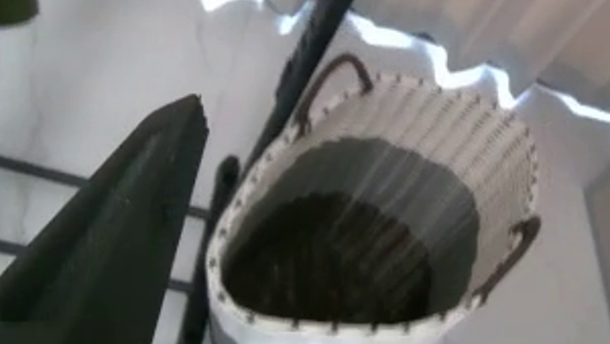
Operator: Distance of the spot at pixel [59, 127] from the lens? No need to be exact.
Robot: 1.23 meters
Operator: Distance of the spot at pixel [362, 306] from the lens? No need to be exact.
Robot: 1.20 meters
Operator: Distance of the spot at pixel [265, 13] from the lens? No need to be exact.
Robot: 1.54 meters
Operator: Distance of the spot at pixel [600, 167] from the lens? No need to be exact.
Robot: 1.66 meters
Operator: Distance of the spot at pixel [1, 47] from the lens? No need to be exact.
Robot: 1.28 meters
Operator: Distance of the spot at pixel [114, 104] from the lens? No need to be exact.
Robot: 1.29 meters
